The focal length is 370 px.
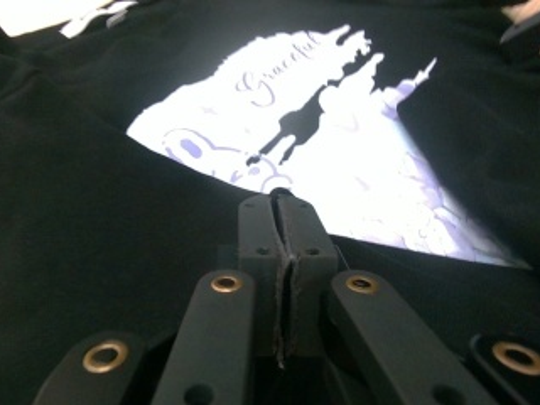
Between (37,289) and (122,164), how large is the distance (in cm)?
6.2

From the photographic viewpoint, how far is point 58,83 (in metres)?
0.193

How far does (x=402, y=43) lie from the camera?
256 millimetres

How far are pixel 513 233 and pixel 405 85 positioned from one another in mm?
116

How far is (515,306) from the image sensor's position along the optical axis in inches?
4.81

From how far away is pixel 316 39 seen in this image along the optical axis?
0.249 m

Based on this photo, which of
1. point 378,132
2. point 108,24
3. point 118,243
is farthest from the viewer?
point 108,24

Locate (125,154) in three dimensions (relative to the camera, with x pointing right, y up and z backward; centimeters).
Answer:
(-6.6, 2.2, -16.2)

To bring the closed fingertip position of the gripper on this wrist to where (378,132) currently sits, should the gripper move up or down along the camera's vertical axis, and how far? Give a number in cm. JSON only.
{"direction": "up", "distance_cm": 4.5}

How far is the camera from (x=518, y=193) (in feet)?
0.507

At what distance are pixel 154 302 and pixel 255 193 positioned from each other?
64 mm

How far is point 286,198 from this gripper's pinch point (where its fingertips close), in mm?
11

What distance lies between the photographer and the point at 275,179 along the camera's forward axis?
17.6 cm

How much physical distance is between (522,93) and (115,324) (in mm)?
229

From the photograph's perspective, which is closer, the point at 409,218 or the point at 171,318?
the point at 171,318

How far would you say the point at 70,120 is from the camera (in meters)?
0.167

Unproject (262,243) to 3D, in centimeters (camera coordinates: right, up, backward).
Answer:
(-0.2, -1.0, -8.6)

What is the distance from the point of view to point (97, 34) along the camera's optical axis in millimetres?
217

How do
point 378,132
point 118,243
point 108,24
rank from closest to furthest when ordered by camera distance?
point 118,243, point 378,132, point 108,24

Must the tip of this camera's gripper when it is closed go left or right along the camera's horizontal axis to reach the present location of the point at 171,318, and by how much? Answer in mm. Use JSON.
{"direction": "left", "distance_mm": 29}

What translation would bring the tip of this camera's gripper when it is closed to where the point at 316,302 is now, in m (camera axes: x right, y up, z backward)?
(0.011, -0.015, 0.032)

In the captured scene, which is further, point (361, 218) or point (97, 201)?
point (361, 218)

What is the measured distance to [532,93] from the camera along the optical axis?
20.8 centimetres

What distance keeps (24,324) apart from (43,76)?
0.401 feet

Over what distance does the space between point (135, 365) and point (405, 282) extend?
0.311 ft

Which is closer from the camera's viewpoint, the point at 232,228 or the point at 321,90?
the point at 232,228

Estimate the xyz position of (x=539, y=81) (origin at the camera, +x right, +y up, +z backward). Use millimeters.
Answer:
(145, 66, -211)
